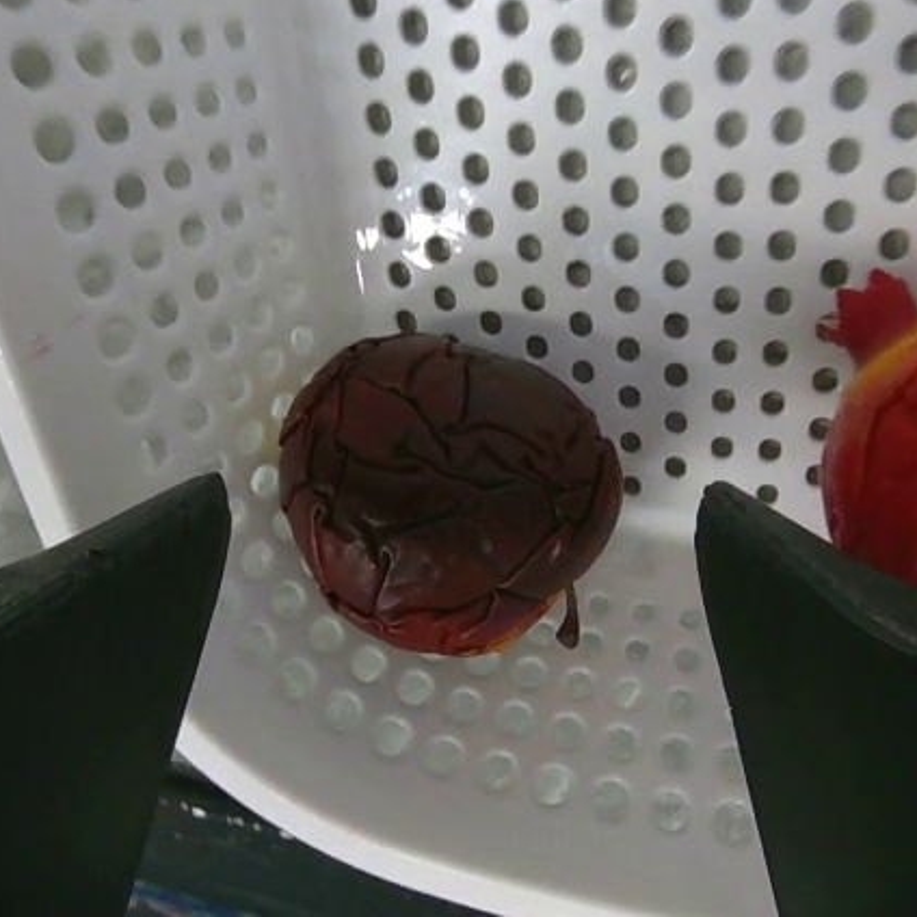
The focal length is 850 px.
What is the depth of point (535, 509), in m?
0.157
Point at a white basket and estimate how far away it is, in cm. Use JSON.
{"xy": [217, 128], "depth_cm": 16.9}
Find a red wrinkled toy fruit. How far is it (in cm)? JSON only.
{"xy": [453, 485], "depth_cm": 15.6}
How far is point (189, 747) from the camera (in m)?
0.163
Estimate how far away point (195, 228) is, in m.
0.167
